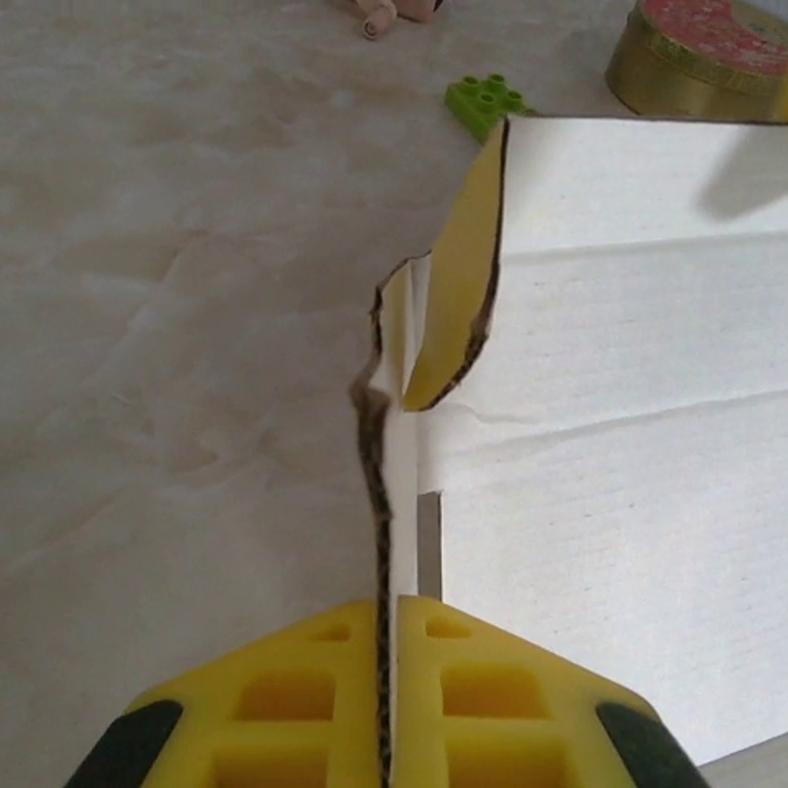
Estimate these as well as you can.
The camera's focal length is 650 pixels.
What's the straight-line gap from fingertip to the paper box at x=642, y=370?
~6.4 cm
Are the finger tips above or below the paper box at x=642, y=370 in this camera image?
below
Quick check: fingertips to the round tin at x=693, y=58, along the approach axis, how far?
~29.9 cm
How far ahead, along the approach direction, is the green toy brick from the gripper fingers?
~27.2 cm
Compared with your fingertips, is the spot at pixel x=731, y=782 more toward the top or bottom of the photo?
bottom
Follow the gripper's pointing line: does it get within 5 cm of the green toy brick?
no
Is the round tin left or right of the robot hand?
right
